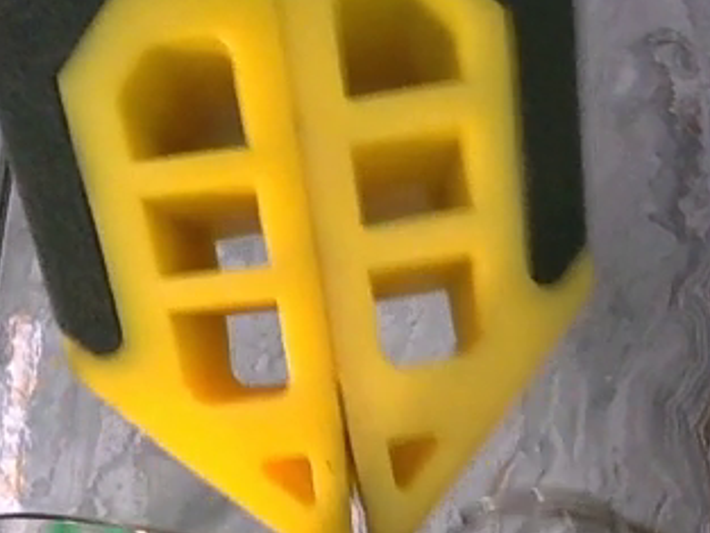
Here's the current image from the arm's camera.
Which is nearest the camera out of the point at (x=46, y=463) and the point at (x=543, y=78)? the point at (x=543, y=78)
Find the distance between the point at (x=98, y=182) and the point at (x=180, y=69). 1.3 centimetres
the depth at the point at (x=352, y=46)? 8.3 centimetres
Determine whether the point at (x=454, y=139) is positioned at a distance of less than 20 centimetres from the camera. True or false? true
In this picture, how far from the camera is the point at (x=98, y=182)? 8.1 centimetres
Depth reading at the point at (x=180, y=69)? 8.1 centimetres
